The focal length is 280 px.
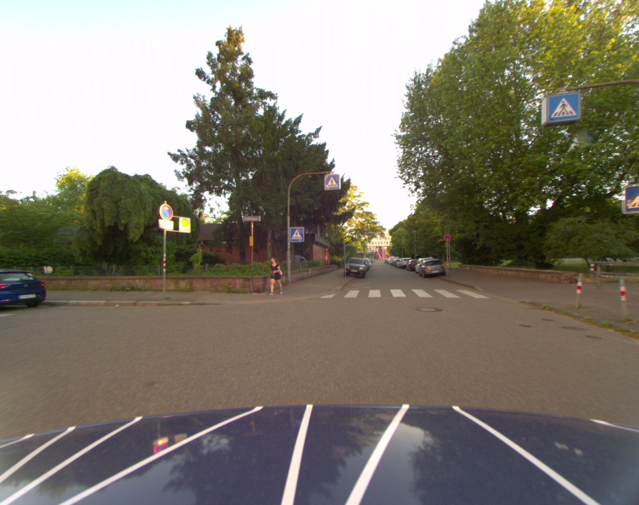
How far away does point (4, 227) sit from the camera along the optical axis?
57.7ft

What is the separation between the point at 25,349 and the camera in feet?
17.6

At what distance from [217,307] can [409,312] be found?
6.54 m

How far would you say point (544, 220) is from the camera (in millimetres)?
18962

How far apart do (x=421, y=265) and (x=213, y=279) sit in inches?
716

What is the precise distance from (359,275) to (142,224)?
16.8 m

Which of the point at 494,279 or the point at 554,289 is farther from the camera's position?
the point at 494,279

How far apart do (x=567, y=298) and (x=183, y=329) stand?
41.5ft

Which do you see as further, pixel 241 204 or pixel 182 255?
pixel 182 255

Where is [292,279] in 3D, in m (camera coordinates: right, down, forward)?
(-1.66, 1.67, 17.21)

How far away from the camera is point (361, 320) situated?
7461mm

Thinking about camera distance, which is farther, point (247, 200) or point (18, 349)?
point (247, 200)

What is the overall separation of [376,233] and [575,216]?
33.2 metres

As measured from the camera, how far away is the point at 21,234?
1748 centimetres

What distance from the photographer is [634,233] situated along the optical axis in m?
13.6

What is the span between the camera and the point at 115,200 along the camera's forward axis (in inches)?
472

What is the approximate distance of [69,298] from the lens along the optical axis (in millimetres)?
11925

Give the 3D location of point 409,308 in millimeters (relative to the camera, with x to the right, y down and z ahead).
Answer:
(2891, 1818, 9214)

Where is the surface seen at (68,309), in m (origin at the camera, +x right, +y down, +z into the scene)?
(-9.41, 2.12, 10.27)

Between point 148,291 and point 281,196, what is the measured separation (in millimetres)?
8760

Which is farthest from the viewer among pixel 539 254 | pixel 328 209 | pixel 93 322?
pixel 328 209

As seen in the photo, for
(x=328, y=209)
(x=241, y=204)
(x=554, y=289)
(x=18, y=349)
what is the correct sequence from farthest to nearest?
(x=328, y=209), (x=241, y=204), (x=554, y=289), (x=18, y=349)

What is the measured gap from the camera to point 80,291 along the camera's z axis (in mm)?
13392
